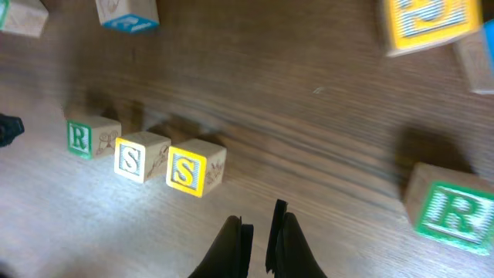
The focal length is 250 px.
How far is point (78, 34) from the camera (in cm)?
23.0
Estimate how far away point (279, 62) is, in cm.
16.6
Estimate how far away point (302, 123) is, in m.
0.168
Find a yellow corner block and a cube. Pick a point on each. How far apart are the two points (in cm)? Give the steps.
Yellow corner block: pixel (186, 171), depth ≈ 17.4 cm
Cube: pixel (141, 150), depth ≈ 18.6 cm
Difference across the image ≈ 3.9 cm
Depth difference = 18.6 - 17.4 = 1.2 cm
Straight-line distance = √(difference across the image² + depth difference²) = √(3.9² + 1.2²) = 4.1 cm
